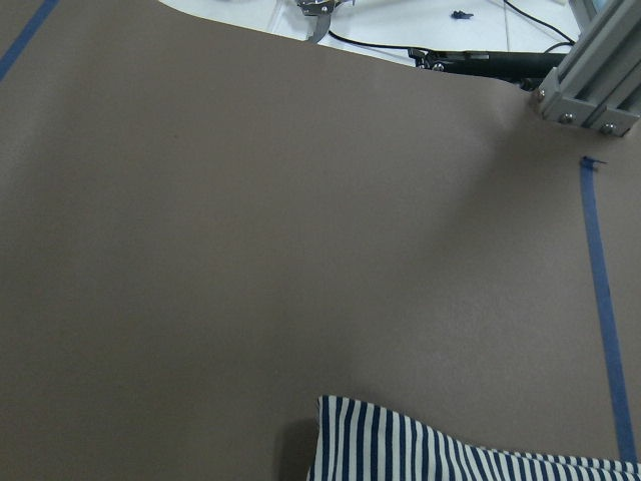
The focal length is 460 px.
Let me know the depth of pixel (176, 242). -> Estimated at 28.5 cm.
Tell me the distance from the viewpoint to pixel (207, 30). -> Pixel (207, 30) sits about 36.3 cm away.
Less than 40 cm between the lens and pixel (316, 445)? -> Yes
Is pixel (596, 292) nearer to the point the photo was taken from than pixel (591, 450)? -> No
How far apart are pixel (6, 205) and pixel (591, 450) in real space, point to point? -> About 37.3 cm apart.
